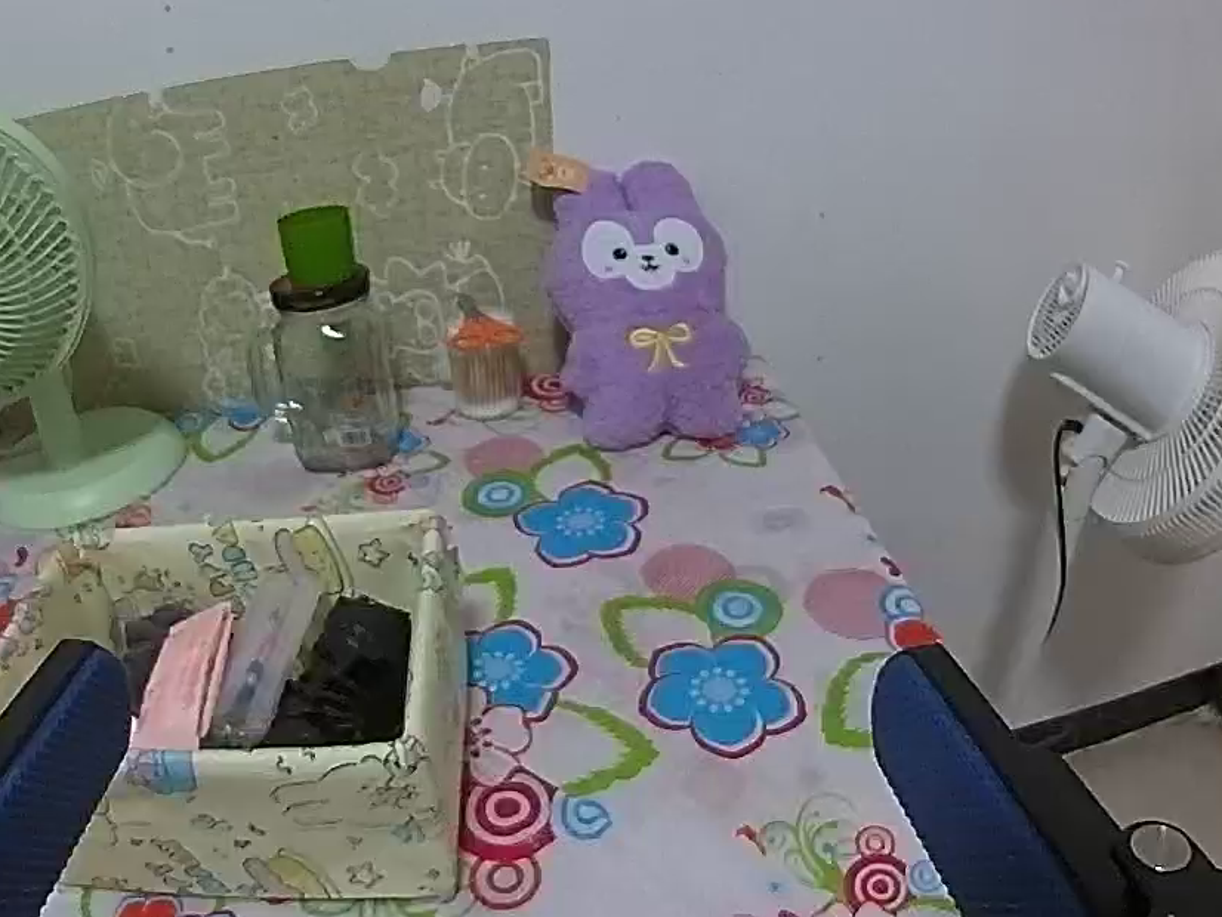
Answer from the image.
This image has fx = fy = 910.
State whether the white fan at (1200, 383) lies to the right or left of the box at (287, 824) as seen in the image.

right

Does moving the box at (287, 824) to where the white fan is mean moving it farther from the camera or closer to the camera?

farther

Direction check: does moving the box at (287, 824) to the purple plush rabbit mean going left or right in the image?

right

If the robot picked up the white fan and carried it over to the box at (287, 824), would it move up or down in the image?

down

Estimate the width of the purple plush rabbit: is it above 3 inches? Return a boolean.

true

